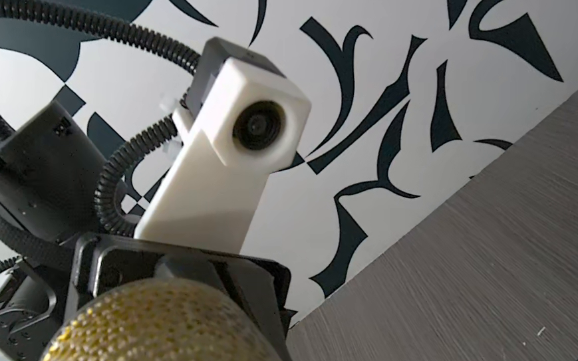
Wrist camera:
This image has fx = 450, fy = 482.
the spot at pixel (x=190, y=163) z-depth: 16.9 cm
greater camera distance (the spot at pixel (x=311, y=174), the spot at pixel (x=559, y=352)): the spot at pixel (x=311, y=174)
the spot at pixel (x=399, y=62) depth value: 66.0 cm
